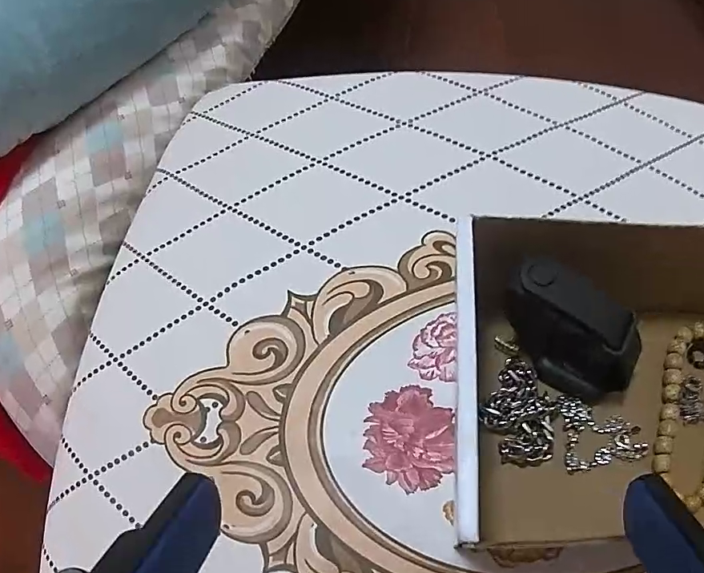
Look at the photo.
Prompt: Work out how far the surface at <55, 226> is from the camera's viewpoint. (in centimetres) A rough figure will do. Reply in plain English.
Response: Roughly 30 centimetres from the viewpoint.

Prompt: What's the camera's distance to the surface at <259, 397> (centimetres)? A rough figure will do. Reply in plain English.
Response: The camera is 23 centimetres from the surface at <259, 397>.

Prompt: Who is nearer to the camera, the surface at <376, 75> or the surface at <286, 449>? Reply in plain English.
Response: The surface at <286, 449>.

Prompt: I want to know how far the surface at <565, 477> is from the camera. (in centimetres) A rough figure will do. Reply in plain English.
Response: Its depth is about 19 centimetres.

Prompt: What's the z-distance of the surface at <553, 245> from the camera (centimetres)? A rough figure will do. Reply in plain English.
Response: Somewhere near 19 centimetres.

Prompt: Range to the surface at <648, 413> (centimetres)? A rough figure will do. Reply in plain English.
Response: Somewhere near 19 centimetres.

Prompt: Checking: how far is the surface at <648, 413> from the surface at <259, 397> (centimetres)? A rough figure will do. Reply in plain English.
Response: roughly 19 centimetres

